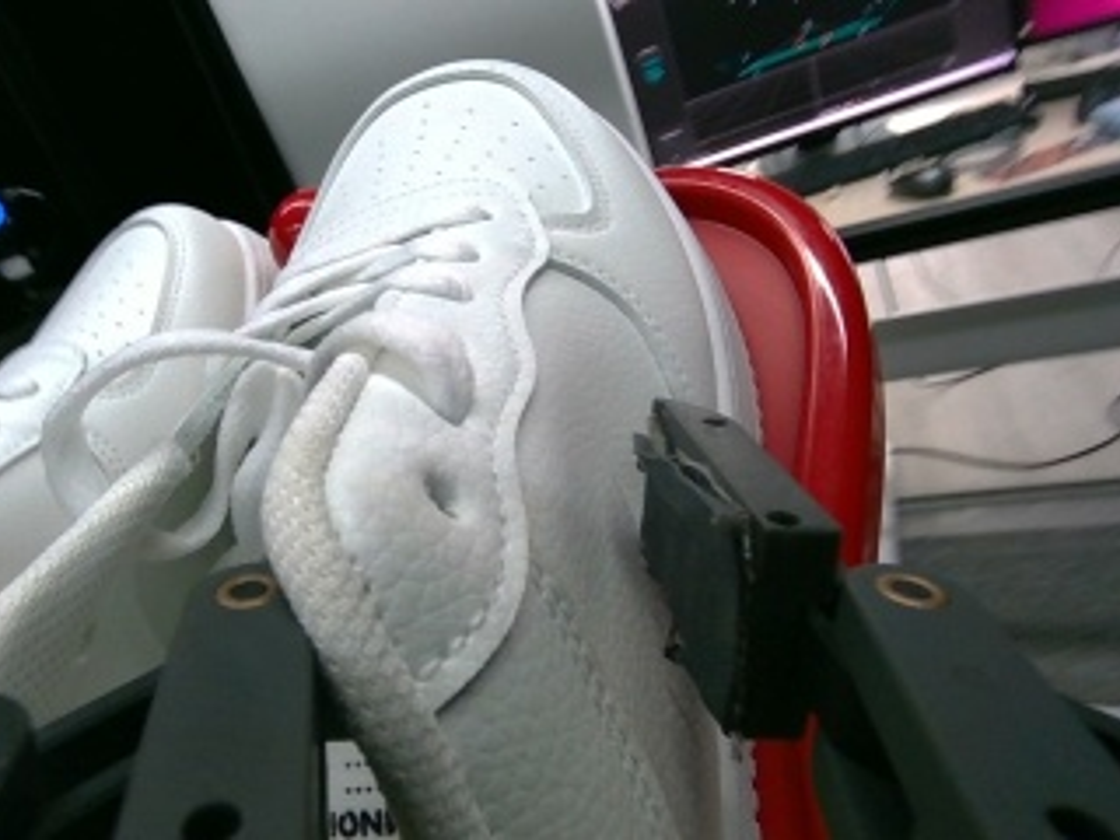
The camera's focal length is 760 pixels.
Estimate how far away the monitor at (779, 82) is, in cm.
129.6
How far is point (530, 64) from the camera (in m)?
1.436
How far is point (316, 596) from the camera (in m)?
0.072
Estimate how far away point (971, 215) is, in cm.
82.0
